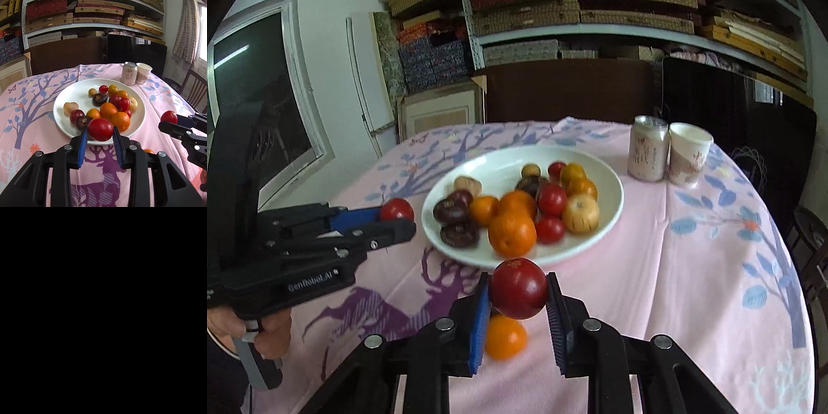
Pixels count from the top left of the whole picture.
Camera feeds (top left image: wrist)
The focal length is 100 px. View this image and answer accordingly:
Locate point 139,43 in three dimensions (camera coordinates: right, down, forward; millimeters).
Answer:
(440, -718, 965)

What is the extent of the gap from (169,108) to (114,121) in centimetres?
24.7

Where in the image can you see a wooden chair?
[196,94]

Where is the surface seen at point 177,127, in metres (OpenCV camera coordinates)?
(0.103, 0.032, 0.105)

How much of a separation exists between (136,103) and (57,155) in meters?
0.244

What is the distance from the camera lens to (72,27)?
76.3cm

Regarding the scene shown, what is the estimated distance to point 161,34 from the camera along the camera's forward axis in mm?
991

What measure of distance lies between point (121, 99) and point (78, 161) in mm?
200

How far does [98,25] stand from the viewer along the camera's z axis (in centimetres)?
83.1

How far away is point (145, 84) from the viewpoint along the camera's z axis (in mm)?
425

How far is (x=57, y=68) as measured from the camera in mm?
957

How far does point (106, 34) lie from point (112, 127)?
1285 millimetres

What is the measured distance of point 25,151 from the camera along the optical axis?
16.1 centimetres

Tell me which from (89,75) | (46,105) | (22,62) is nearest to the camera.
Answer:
(46,105)

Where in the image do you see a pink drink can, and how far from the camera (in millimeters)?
(129, 73), 372 millimeters

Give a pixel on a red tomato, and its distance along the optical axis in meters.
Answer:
(100, 129), 0.110 meters

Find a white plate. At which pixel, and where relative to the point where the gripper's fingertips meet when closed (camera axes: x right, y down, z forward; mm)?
[75, 94], offset (-87, -68, 188)

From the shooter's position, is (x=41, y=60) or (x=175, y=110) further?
(x=41, y=60)

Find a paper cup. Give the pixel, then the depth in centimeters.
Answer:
[143,73], 37.9 centimeters

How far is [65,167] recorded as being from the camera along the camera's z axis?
0.177 feet

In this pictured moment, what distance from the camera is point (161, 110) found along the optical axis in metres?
0.302

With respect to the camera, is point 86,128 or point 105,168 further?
point 105,168
